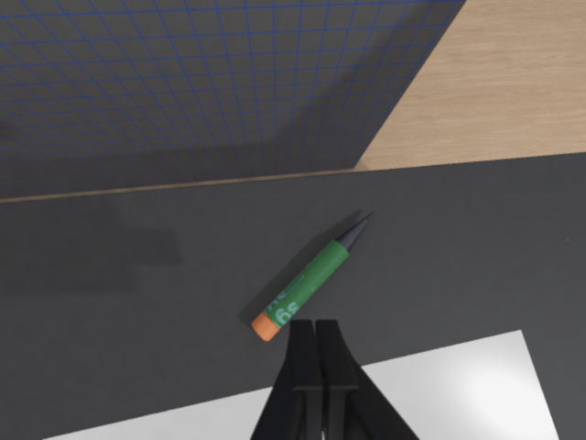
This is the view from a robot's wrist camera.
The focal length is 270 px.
fingertip proximity the surface at (575, 437) or the marker: The marker.
distance from fingertips to the surface at (366, 316): 11 centimeters.
tool tip to the surface at (482, 346): 17 centimeters.
